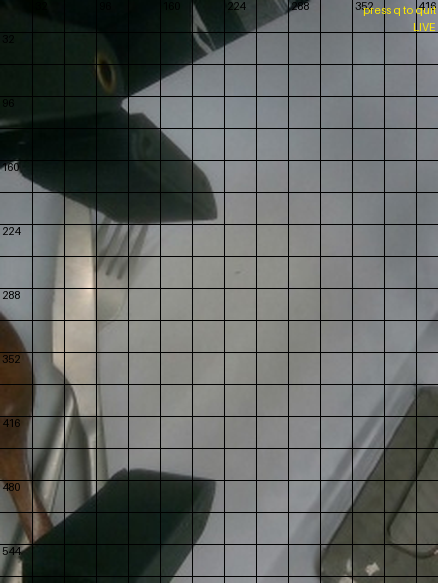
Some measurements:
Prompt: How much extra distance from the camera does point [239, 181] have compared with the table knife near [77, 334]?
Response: about 6.5 cm

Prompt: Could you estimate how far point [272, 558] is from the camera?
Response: about 21.1 cm

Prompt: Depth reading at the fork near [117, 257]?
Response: about 19.5 cm

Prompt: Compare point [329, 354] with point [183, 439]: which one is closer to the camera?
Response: point [183, 439]

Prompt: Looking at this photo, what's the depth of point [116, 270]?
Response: about 19.3 cm

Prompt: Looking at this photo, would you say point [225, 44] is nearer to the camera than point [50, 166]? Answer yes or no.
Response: no

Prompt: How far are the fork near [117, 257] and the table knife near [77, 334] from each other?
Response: about 4.2 cm

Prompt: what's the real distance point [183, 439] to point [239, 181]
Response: about 15.1 cm

